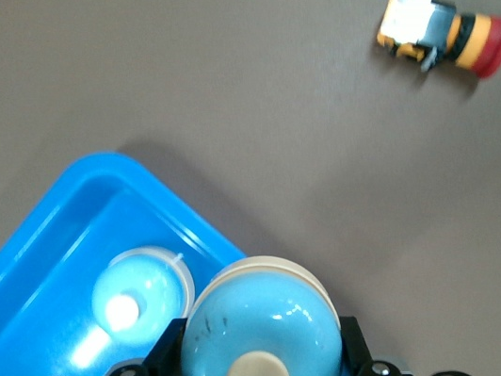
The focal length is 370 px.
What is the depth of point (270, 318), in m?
0.116
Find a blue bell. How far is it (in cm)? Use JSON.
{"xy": [259, 335], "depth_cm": 11.4}
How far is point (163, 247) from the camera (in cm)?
25.8
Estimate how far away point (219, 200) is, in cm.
25.8
